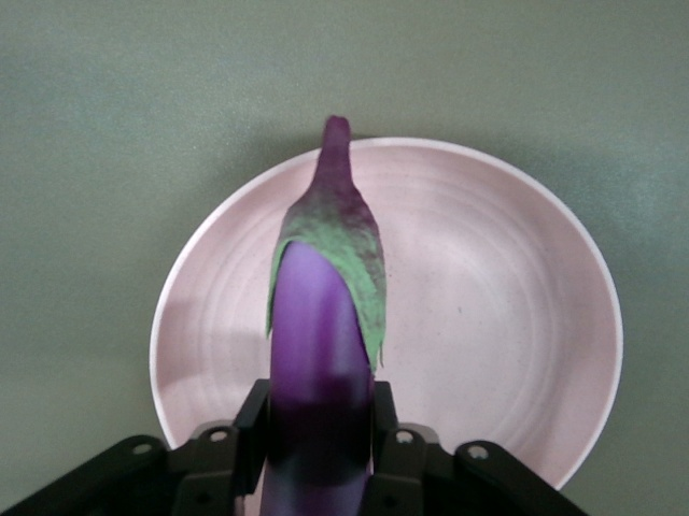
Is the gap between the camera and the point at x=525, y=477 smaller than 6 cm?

no

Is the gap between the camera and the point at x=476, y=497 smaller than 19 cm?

yes

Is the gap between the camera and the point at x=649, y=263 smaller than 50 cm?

yes

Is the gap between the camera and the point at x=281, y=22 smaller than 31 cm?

yes

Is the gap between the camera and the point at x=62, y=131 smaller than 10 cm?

no

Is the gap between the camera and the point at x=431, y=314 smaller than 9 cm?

no

